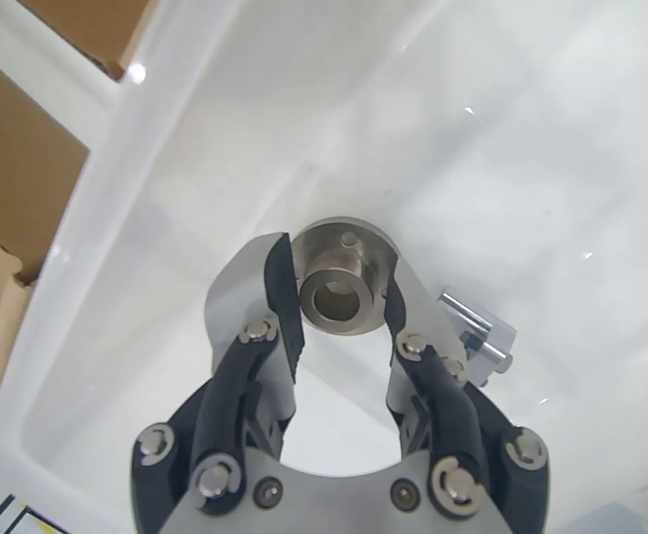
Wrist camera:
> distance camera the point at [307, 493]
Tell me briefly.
Estimated at 0.061 m.
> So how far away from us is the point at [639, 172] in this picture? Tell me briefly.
The point at [639, 172] sits about 0.114 m away.
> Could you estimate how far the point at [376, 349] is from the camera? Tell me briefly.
I'd estimate 0.166 m.
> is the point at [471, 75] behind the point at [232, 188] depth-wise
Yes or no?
no
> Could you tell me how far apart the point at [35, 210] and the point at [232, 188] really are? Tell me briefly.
That's roughly 0.067 m.
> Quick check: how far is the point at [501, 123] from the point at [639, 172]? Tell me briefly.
It's about 0.056 m.
